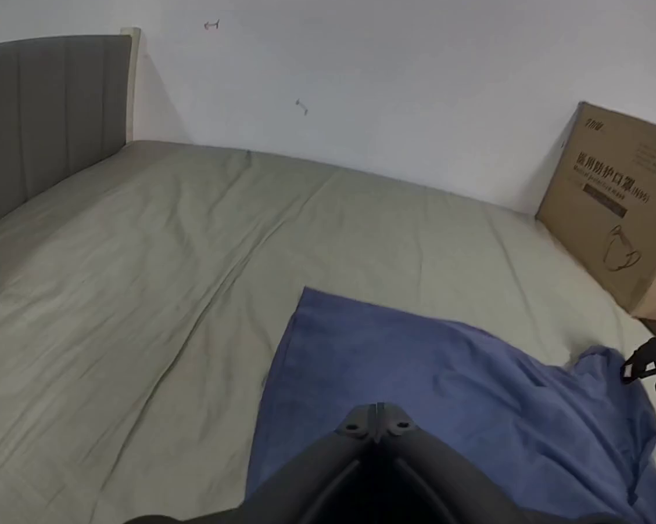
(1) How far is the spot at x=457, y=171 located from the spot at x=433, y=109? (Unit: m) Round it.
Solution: 0.23 metres
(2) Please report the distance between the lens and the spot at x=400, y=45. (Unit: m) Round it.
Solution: 0.84 metres
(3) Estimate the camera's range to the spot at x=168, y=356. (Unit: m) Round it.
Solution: 0.32 metres
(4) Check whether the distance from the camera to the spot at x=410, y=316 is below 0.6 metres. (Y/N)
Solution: Y
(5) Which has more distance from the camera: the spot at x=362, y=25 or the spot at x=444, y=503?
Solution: The spot at x=362, y=25
